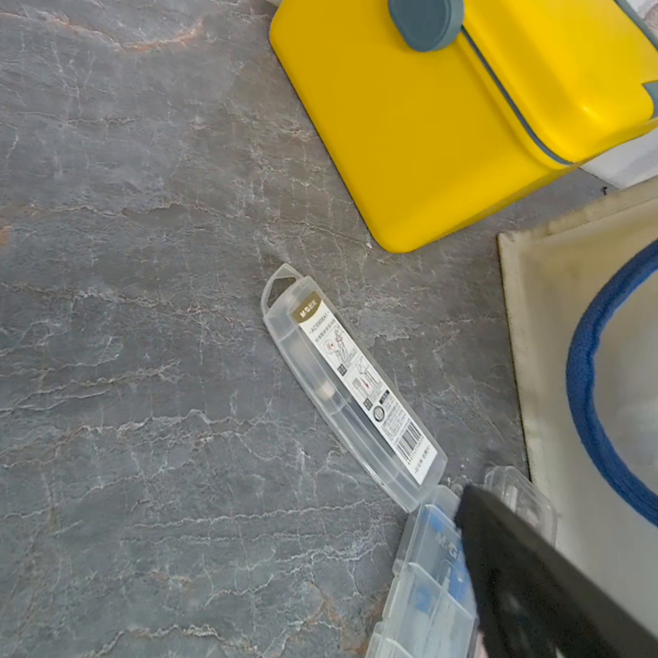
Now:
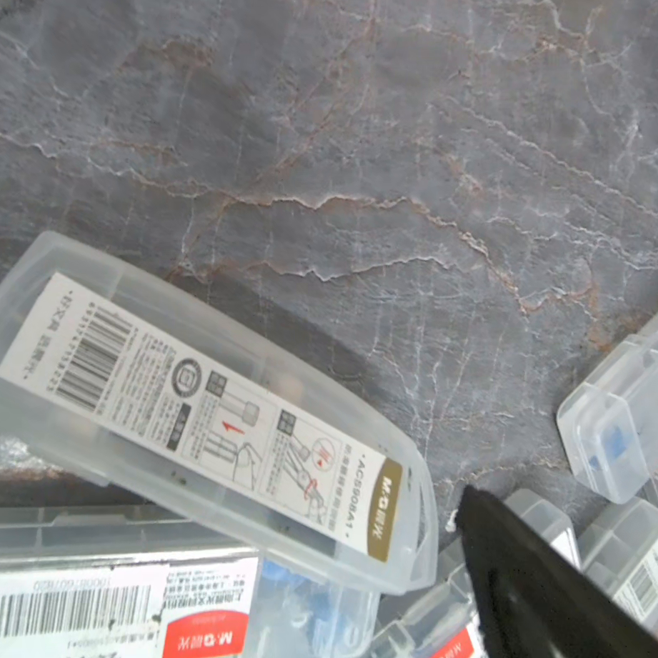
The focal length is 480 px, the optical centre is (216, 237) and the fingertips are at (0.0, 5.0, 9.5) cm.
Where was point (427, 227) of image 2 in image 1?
[151, 644]
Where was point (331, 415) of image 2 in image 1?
out of view
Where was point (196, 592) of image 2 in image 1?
out of view
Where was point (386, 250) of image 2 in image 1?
out of view
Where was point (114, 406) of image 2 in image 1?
out of view
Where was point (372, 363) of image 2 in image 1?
out of view
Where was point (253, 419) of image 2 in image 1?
out of view
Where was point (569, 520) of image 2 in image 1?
out of view
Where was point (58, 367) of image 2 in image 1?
out of view
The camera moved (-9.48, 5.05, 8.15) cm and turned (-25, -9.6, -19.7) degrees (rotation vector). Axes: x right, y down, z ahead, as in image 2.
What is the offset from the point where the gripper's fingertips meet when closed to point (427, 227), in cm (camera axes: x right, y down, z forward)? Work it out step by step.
In image 1: (151, 644)
Lens distortion: small
Corrected for the turn = (151, 644) rotated by (25, 9.6, 19.7) degrees = (163, 345)
Parallax in x = 163 - 427 = -264 px
Pixels from centre = 163 - 216 = -53 px
Depth = (focal length · move right - pixels from centre · move ahead) / parallax = (480 · (-9.48) - (-53) · 8.15) / (-264) = (-4550.4 - (-431.95)) / (-264) = -4118.45 / (-264) = 15.6 cm
Right of the camera = (x - centre x) · depth / focal length = (427 - 216) · 15.6 / 480 = 6.9 cm
Down from the camera = (y - centre y) · depth / focal length = (227 - 237) · 15.6 / 480 = -0.3 cm
Offset = (right, down, depth) - fingertips = (6.9, -0.3, 15.6) - (0.0, 5.0, 9.5) = (6.9, -5.3, 6.1) cm
Would closing now pinch that exact spot? no
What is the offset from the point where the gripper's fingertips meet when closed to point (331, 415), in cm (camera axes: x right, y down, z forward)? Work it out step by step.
In image 1: out of view, so can't triangulate
Depth ≈ 13.7 cm
Right of the camera ≈ 3.3 cm
Down from the camera ≈ 4.7 cm
Offset = (right, down, depth) - fingertips = (3.3, 4.7, 13.7) - (0.0, 5.0, 9.5) = (3.3, -0.3, 4.2) cm
Would closing now pinch that exact spot? no
